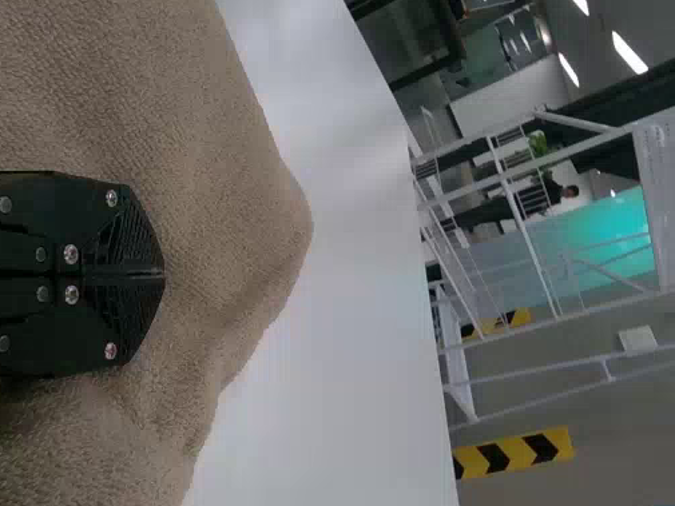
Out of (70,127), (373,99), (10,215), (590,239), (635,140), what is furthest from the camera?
(590,239)

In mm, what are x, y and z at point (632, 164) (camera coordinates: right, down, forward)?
(1137, -340, 2024)

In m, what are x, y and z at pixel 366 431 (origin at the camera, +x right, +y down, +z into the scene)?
(0.020, 0.125, 0.363)

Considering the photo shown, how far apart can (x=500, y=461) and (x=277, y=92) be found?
203.4cm

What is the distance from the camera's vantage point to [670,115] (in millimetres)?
1326

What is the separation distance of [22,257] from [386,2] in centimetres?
200.4

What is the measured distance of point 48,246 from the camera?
0.128 meters

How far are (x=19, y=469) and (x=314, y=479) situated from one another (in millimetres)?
187

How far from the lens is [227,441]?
232mm

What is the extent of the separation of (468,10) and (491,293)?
4.068ft

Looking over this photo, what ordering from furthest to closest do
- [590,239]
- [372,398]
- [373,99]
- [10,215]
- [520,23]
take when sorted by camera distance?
1. [520,23]
2. [590,239]
3. [373,99]
4. [372,398]
5. [10,215]

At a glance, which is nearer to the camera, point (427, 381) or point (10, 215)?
point (10, 215)

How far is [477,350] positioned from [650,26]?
16.896 feet

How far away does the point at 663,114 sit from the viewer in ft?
4.342

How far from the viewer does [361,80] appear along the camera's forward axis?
0.766m

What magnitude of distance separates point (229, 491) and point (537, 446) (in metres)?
2.103

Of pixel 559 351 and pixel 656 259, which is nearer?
pixel 656 259

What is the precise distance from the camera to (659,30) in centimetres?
555.1

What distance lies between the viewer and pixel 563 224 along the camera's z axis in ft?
8.902

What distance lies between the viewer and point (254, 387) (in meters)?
0.266

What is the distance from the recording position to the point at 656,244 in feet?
5.340

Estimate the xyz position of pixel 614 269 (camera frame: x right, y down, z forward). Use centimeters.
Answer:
(122.8, 7.2, 232.2)
